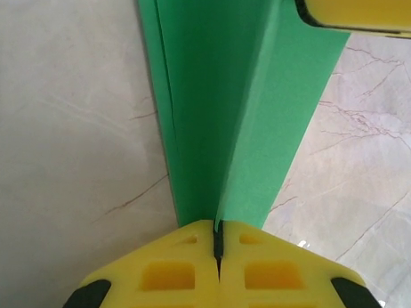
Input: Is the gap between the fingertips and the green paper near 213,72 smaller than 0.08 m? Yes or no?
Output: yes
